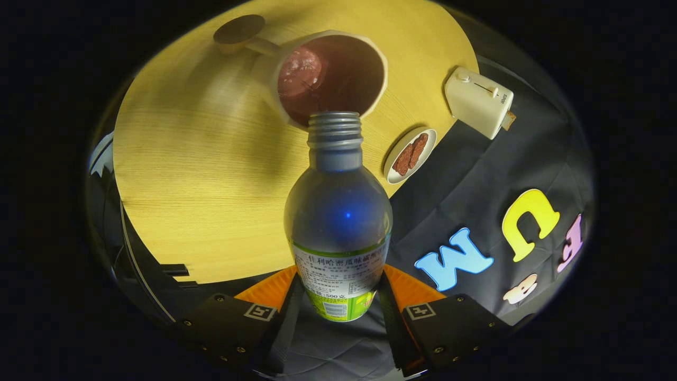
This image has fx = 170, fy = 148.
Say which is more distant from the camera: pixel column 217, row 235 or the table at pixel column 201, row 174.
Pixel column 217, row 235.
distance from pixel column 474, row 270 to the table at pixel column 201, row 174?
100.5 cm.
what is distance of the uncapped bottle at pixel column 338, row 211 to the camera
7.6 cm.
I'd like the distance from the camera to pixel column 470, row 137.
54.9 cm.
i need the depth for pixel column 353, row 248
8.0 cm.
The uncapped bottle at pixel column 338, row 211 and pixel column 342, row 256: distance?
2.7 cm.
Tell me if pixel column 405, row 151 is nearer to the camera than 90 cm. Yes or no?
Yes.
Let me know the depth of pixel column 230, row 126.
17.2 cm.
